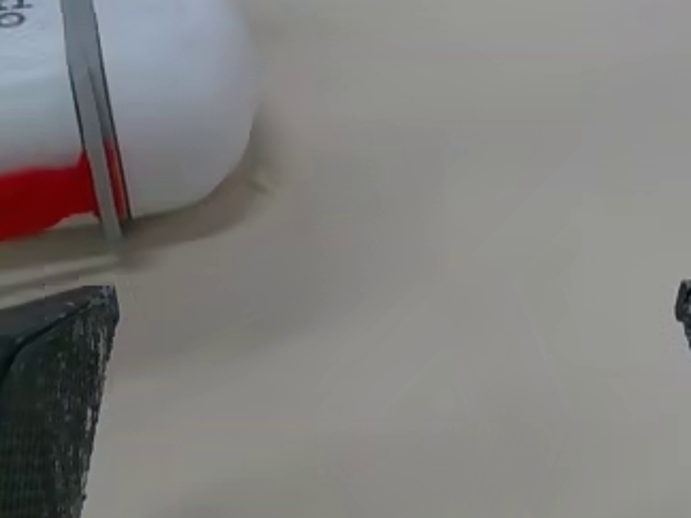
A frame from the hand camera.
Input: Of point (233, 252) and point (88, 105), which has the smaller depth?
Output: Point (88, 105).
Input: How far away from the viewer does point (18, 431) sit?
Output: 7.1 cm.
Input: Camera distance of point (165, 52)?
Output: 16.1 cm.
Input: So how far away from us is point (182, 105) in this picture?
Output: 16.2 cm.
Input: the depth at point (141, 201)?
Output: 16.9 cm.
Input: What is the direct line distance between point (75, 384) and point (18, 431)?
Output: 1.7 cm.
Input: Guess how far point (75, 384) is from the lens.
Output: 8.8 cm.
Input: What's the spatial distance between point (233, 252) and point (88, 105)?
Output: 4.4 cm.
